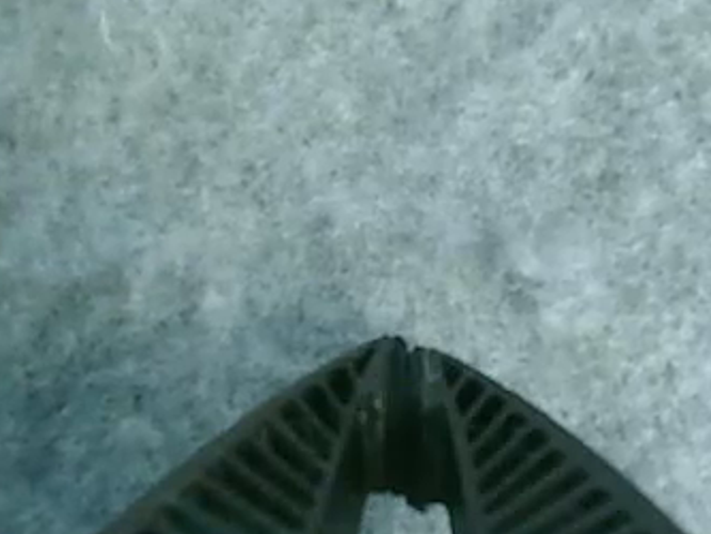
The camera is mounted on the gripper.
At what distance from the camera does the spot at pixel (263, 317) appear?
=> Looks like 142 mm.
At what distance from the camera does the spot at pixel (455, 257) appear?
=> Looks like 138 mm.
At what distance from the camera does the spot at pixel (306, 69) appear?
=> Looks like 144 mm.
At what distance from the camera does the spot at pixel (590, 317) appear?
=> Looks like 135 mm.
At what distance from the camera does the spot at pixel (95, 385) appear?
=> Looks like 145 mm.
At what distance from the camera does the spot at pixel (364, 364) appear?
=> Looks like 123 mm.
